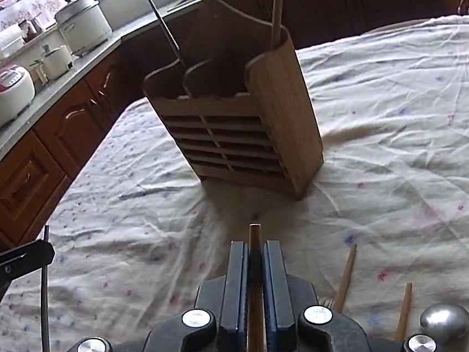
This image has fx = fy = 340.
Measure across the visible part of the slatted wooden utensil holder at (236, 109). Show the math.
Actual size ≈ 18.8 cm
Edge pixels: (204, 1), (249, 184)
Size in the image = sqrt((249 - 204)^2 + (184 - 1)^2) = 188 px
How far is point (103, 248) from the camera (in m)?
0.374
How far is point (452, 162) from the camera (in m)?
0.272
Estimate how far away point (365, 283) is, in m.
0.227
